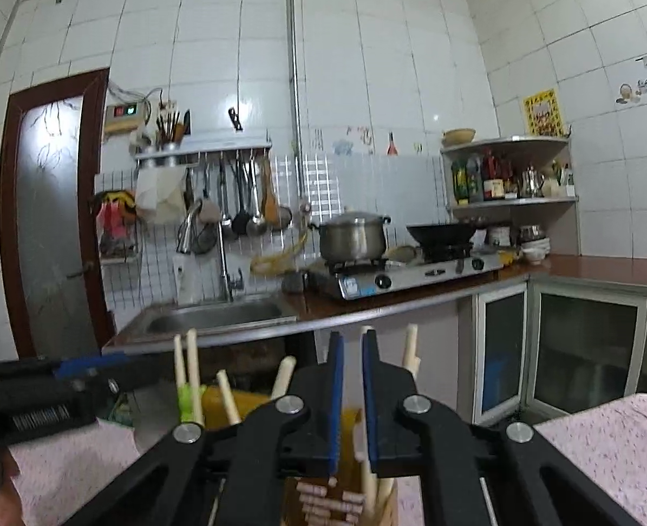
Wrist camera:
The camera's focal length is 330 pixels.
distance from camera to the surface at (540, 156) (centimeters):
151.3
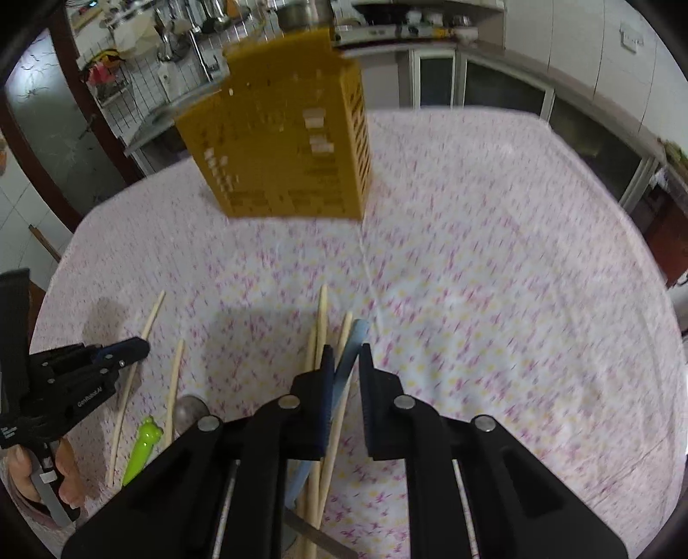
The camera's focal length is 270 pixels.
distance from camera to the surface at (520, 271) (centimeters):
18.2
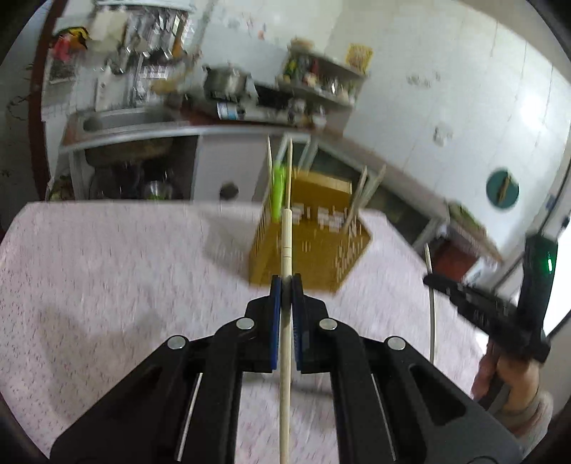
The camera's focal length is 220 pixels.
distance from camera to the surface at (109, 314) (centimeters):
19.8
